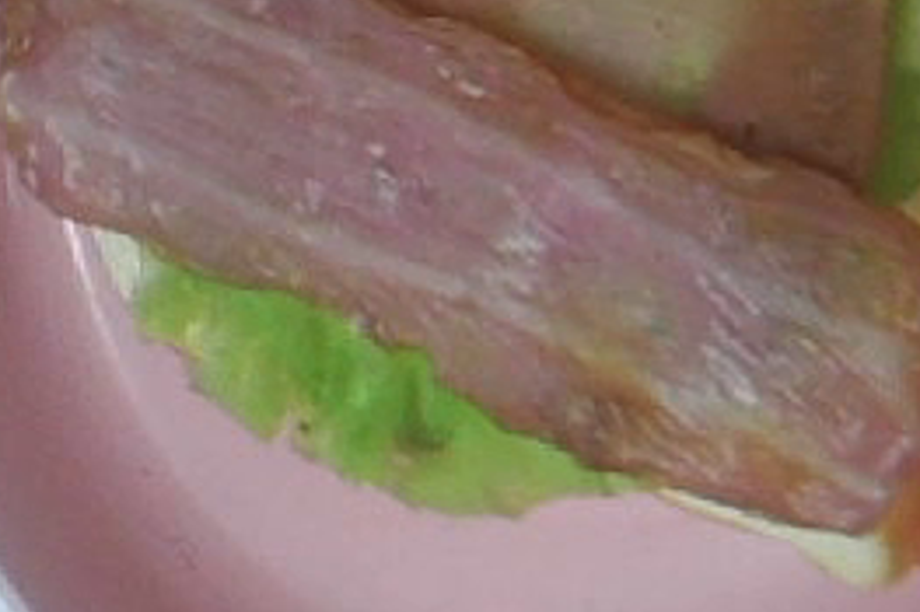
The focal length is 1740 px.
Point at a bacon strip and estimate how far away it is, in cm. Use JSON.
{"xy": [687, 309], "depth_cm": 20.0}
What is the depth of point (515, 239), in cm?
20.8
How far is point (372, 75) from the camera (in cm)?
21.3
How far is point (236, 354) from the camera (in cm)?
23.3
